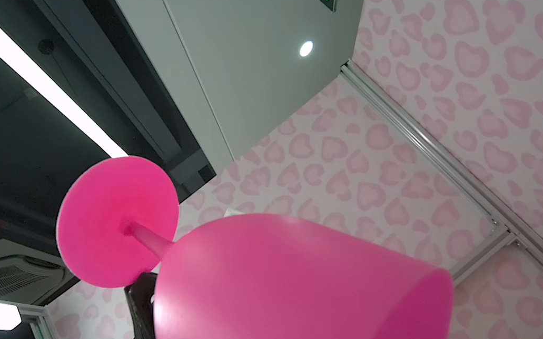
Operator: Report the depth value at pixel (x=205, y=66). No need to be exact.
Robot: The estimated depth of pixel (x=205, y=66) from the camera is 229 cm.
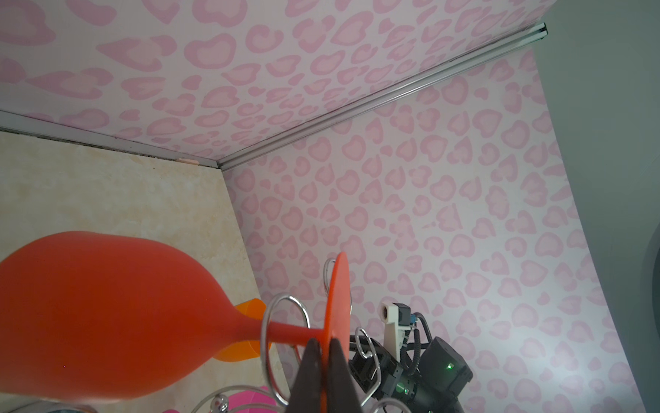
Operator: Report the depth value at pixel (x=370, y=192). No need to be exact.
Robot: The estimated depth of pixel (x=370, y=192) from the camera is 77 cm.
